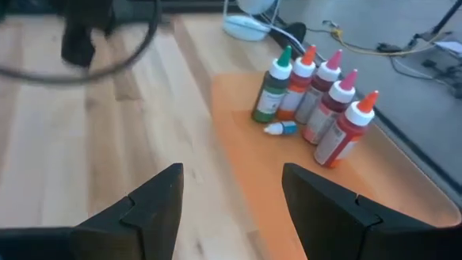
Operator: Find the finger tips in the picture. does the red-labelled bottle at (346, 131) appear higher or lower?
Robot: In the picture, the red-labelled bottle at (346, 131) appears higher than the finger tips.
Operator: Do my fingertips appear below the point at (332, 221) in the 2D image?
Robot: No.
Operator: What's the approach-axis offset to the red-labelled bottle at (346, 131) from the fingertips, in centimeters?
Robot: 19 centimeters more.
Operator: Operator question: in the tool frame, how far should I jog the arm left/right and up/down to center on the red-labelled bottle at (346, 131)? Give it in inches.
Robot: Go 6 inches right and 2 inches down.
